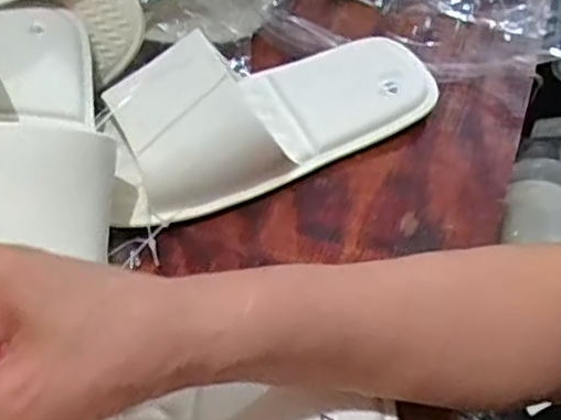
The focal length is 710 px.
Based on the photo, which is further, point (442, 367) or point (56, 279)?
point (442, 367)

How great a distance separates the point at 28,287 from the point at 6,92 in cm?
21.1

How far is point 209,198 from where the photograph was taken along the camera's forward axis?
1.315ft

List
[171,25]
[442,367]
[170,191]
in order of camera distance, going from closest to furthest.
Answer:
[442,367], [170,191], [171,25]

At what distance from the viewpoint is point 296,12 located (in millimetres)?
496

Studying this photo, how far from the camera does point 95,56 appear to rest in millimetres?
457

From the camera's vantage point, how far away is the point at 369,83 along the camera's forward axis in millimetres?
445

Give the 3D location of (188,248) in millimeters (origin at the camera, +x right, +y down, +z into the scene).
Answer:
(-51, 22, 394)

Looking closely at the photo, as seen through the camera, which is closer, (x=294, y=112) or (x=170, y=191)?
(x=170, y=191)

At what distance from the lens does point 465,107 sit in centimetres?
44.8

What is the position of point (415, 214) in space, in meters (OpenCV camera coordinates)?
(0.076, 0.003, 0.404)

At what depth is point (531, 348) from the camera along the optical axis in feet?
0.935

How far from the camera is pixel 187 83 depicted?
1.276ft

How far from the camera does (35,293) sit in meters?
0.228

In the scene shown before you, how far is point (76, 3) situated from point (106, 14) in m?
0.021

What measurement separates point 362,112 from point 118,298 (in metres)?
0.243

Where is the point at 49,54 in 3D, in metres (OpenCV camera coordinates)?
(-0.139, -0.094, 0.423)

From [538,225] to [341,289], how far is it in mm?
592

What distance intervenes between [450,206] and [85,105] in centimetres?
22.0

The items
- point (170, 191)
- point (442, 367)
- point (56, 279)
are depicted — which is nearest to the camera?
point (56, 279)

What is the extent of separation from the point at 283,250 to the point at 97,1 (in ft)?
0.662

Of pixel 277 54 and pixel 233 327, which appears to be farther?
pixel 277 54

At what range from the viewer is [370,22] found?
1.600 feet
